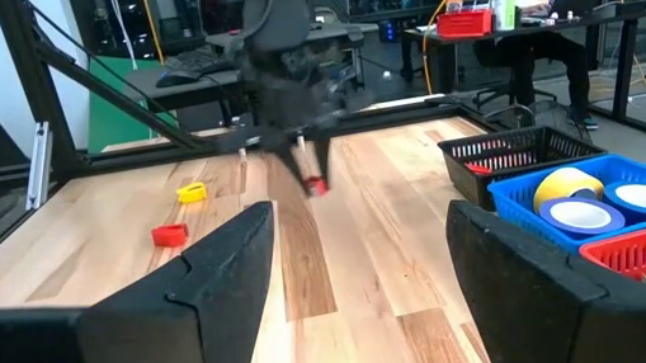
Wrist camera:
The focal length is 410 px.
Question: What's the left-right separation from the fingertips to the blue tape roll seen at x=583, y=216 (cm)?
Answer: 20.1 centimeters right

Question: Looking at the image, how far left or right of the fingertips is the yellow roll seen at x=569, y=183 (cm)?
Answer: 21.4 centimeters right

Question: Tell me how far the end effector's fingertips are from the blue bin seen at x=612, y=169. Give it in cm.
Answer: Roughly 41.8 centimeters

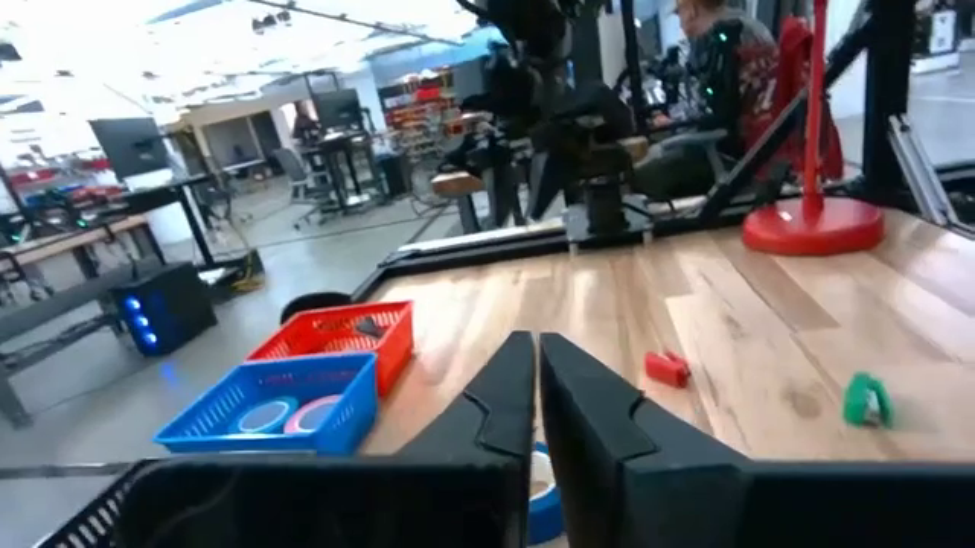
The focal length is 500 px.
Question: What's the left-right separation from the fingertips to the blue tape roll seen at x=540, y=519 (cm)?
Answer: 1.8 centimeters right

